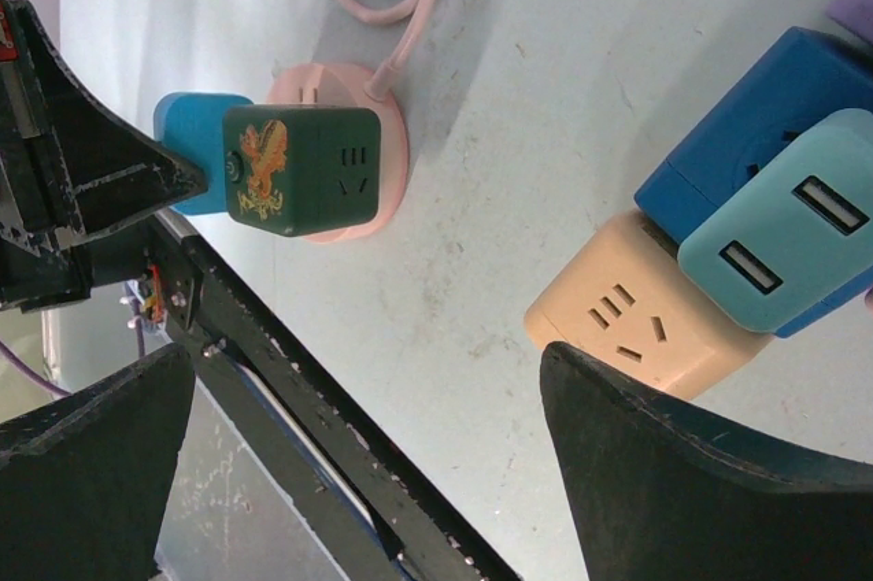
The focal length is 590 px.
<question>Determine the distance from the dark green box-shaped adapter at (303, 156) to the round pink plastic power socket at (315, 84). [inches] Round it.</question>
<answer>3in or so.</answer>
